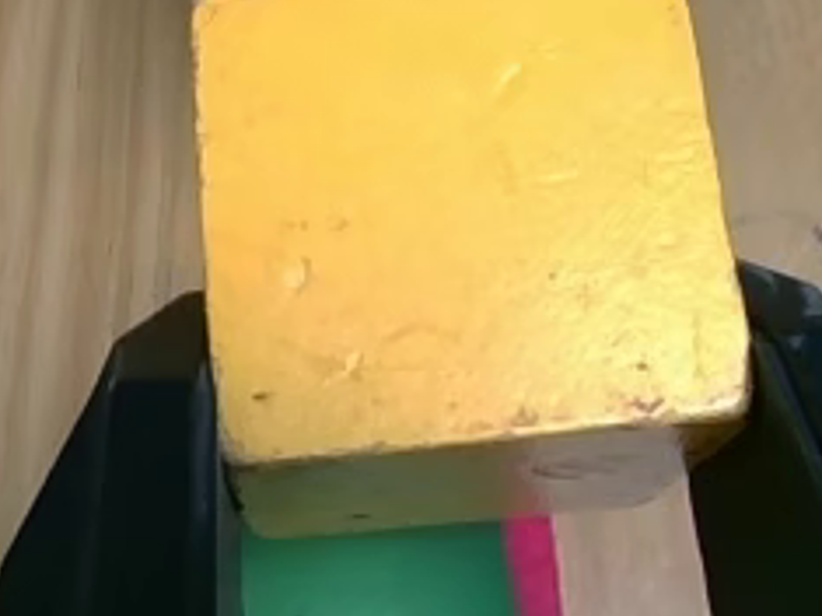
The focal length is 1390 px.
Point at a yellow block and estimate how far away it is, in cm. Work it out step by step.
Position in the image: (473, 309)
Opposite edges: (206, 263), (721, 210)
Apparent size = √((721 − 206)² + (263 − 210)²) = 518 px
Physical size ≈ 4.0 cm
Depth = focal length × physical size ÷ apparent size = 1390 × 4.0 ÷ 518 = 10.7 cm
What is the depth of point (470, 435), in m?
0.102
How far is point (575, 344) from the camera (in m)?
0.104
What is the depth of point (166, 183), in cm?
25.9
